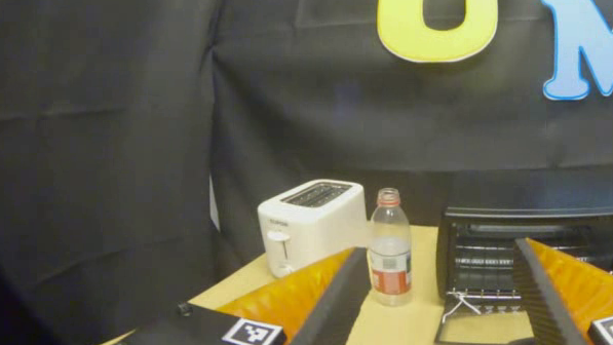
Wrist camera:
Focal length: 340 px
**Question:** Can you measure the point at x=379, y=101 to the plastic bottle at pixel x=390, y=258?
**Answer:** 46.5cm

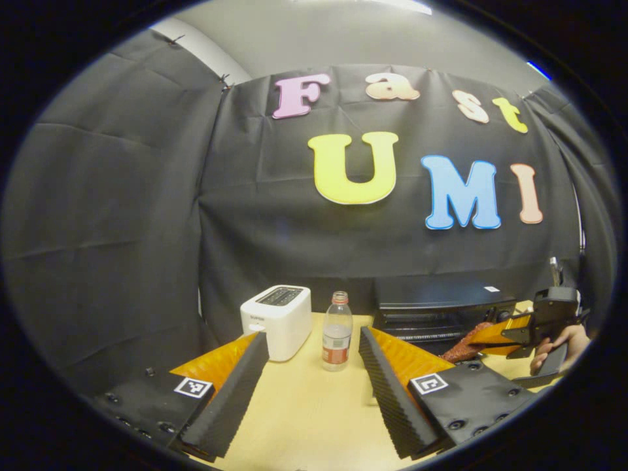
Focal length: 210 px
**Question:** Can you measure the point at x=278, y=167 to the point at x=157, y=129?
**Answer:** 56.9cm

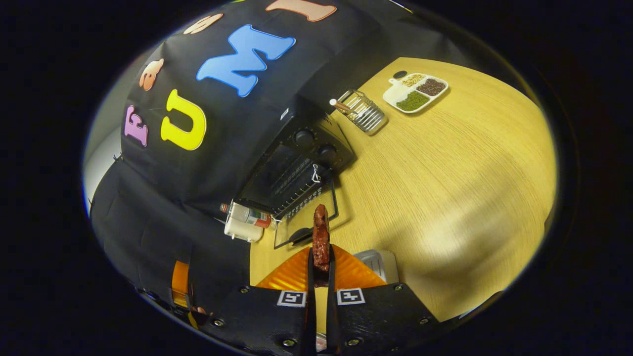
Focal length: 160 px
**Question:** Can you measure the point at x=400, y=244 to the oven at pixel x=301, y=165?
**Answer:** 38.5cm

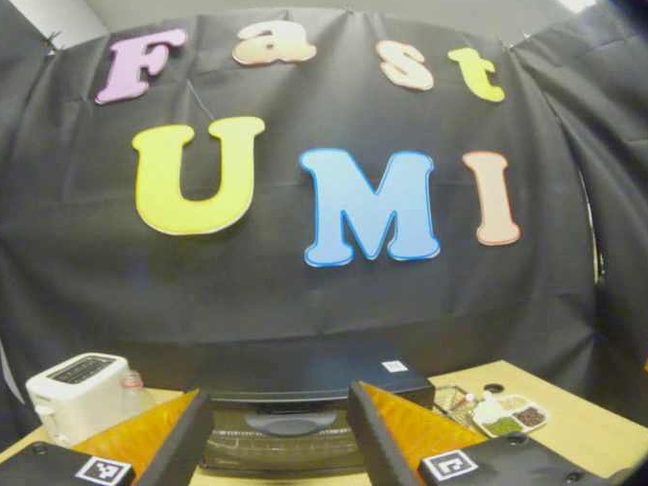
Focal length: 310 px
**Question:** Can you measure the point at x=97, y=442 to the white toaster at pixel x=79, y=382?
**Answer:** 45.5cm

